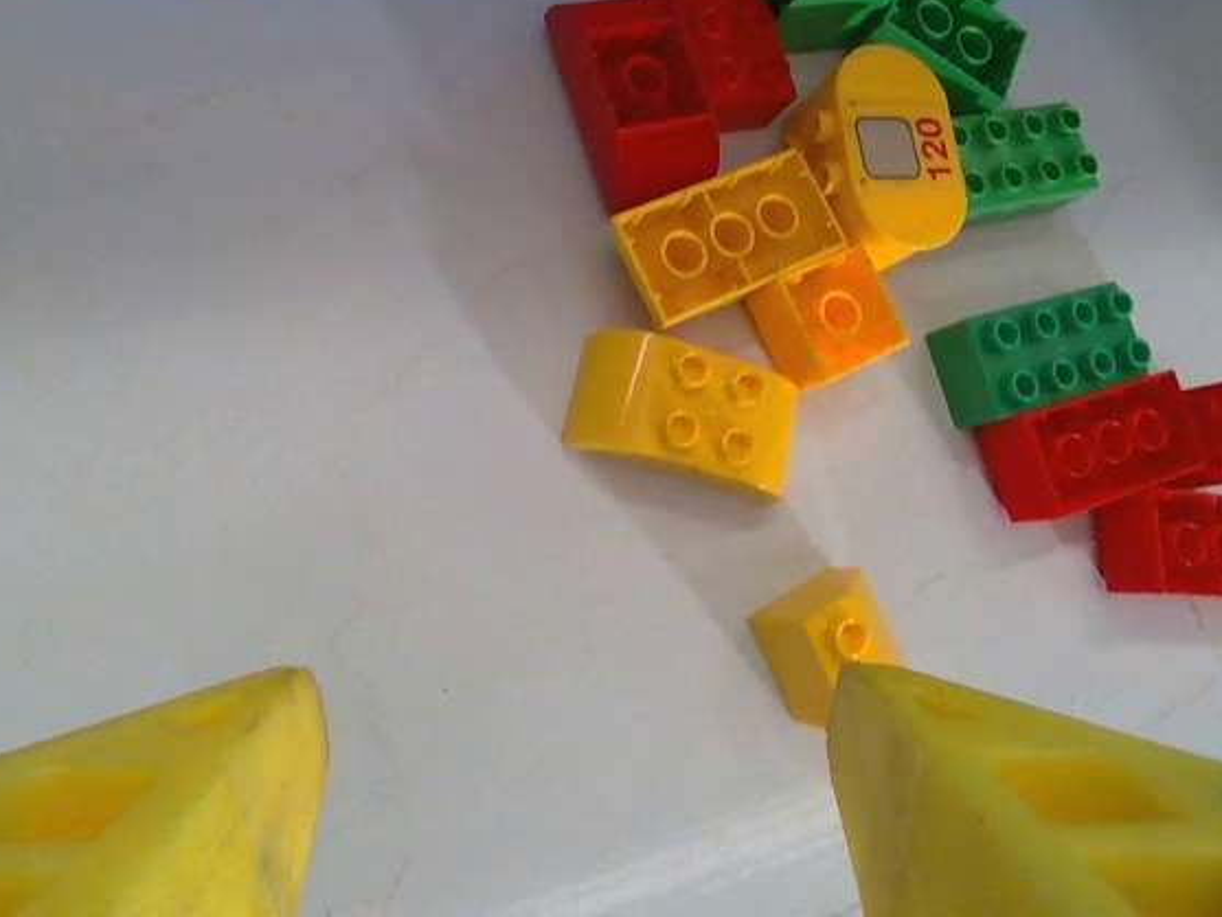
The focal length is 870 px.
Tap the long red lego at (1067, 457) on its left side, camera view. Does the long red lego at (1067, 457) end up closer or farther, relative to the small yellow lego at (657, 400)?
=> farther
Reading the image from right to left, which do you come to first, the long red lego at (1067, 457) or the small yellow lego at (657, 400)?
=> the long red lego
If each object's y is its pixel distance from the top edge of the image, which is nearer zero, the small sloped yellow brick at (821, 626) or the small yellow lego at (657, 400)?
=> the small yellow lego
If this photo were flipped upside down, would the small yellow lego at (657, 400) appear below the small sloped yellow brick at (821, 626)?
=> yes
